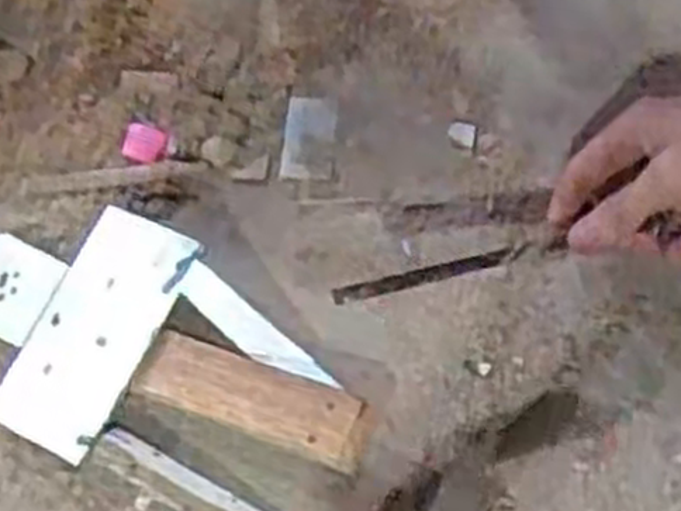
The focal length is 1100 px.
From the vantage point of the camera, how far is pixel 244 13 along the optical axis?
2.230 feet

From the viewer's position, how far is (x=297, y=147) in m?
0.648

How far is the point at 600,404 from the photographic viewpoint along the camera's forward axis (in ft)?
1.826

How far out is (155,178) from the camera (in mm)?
651

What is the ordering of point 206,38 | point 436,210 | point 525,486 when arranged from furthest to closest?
point 206,38, point 436,210, point 525,486

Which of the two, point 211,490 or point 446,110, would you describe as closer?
point 211,490

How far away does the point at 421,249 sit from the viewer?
603 mm

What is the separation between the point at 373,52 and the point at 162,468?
0.275m

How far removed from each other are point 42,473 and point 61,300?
88mm

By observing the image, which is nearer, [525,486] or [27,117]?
[525,486]

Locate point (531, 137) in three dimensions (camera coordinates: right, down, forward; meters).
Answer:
(0.111, -0.069, 0.630)

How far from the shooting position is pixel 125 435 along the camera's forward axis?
1.877 feet

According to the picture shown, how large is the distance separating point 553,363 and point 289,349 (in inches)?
5.40

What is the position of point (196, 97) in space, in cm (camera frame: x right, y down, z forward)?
(-8.5, -9.4, 66.4)

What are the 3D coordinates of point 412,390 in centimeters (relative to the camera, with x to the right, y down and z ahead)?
(3.8, 7.0, 57.4)

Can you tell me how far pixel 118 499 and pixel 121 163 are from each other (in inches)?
7.68

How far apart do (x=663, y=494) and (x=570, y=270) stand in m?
0.125

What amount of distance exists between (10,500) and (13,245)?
135 millimetres

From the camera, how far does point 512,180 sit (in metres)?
0.619

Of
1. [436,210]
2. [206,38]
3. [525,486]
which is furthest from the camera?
[206,38]

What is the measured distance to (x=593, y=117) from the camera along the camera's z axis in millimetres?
621

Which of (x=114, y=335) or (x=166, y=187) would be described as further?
(x=166, y=187)

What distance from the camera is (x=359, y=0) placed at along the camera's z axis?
0.683m
